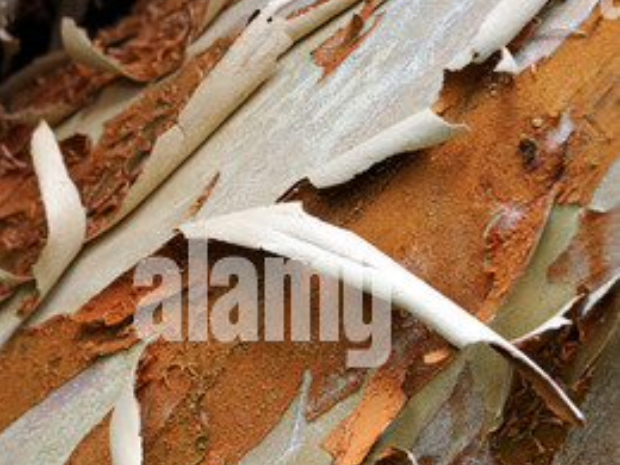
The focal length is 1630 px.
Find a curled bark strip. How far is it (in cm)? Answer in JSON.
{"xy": [373, 280], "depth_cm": 49.0}
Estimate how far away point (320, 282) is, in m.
0.510
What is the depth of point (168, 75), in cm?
59.8
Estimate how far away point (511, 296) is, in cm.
49.2
